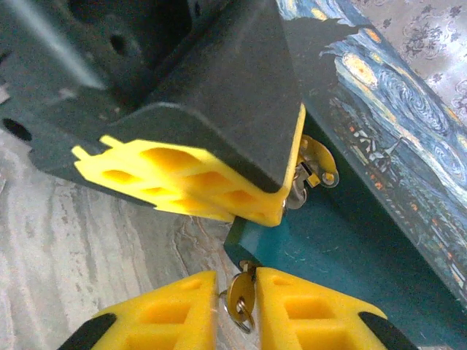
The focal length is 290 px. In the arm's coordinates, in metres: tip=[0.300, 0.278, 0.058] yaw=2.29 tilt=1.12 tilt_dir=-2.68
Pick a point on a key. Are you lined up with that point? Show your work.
Key: at (241, 293)
Going straight down, the gripper lands at: (237, 283)
Gap right in the picture ≈ 0.000 m
Gap up in the picture ≈ -0.004 m
Picture right, in the arm's axes = (cos(yaw), sin(yaw)) = (cos(2.29), sin(2.29)) = (-0.659, 0.752)
Picture up, in the arm's axes = (-sin(yaw), cos(yaw)) = (-0.752, -0.659)
Move = gap right * picture right + gap up * picture up = 0.000 * (-0.659, 0.752) + (-0.004) * (-0.752, -0.659) = (0.003, 0.003) m
Goal = tip + move = (0.300, 0.278) + (0.003, 0.003) = (0.303, 0.281) m
Distance to move = sqrt(0.003^2 + 0.003^2) = 0.004 m
Lined up (within 0.02 m)? 0.004 < 0.02, so yes
